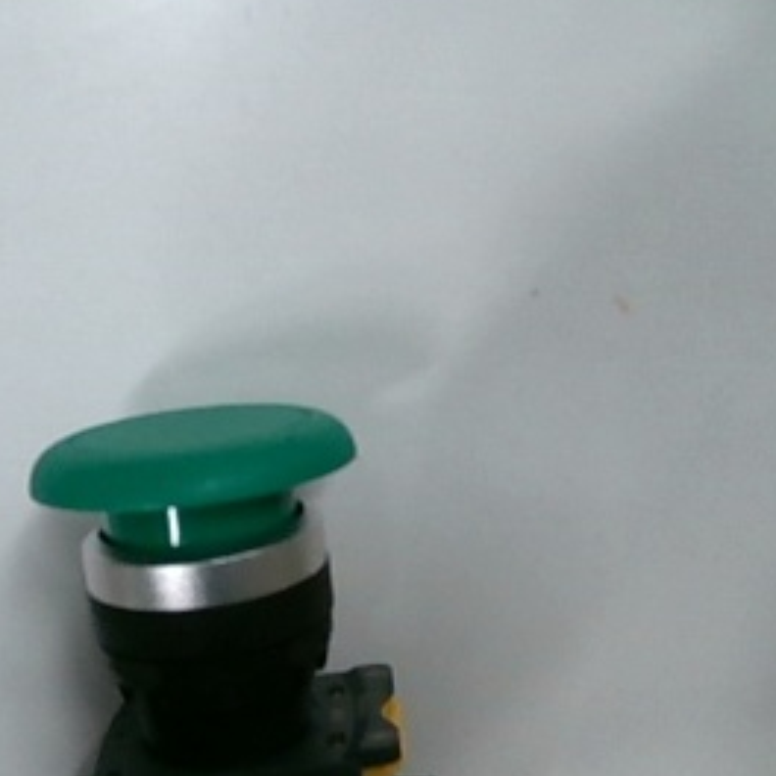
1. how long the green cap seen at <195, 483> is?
My estimate is 3.4 cm.
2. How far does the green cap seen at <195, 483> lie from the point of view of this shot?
12.7 cm or so.
